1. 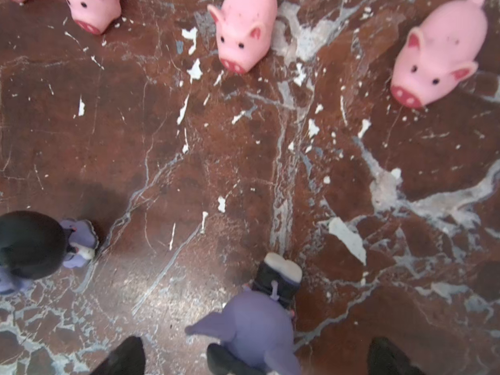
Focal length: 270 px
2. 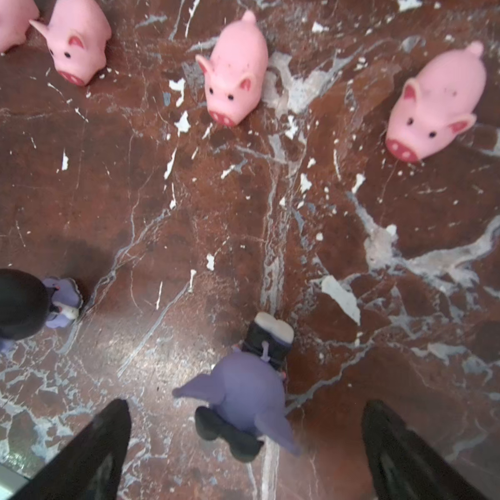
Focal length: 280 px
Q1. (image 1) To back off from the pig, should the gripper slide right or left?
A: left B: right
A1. A

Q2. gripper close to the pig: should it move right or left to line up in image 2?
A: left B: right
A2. B

